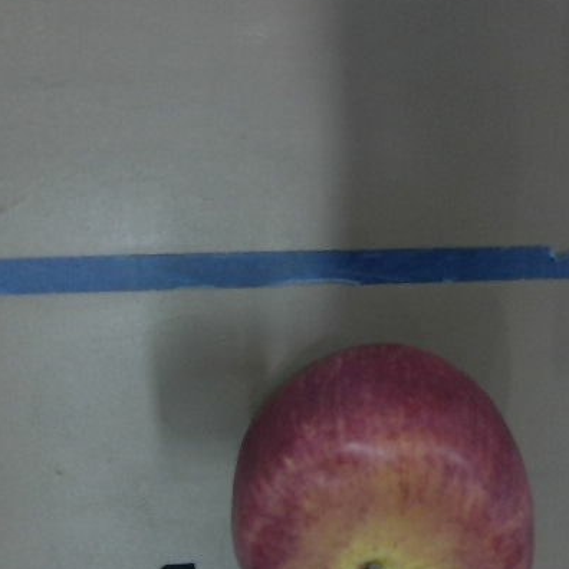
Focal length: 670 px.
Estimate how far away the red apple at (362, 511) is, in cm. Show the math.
Real size ≈ 6.8 cm
Edge pixels: (233, 511), (530, 511)
Size in the image = 530 - 233 = 297 px
Depth = focal length · real size / size in the image = 670 · 6.8 / 297 = 15.3 cm
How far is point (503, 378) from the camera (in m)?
0.202
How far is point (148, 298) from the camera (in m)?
0.183
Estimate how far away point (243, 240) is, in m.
0.183
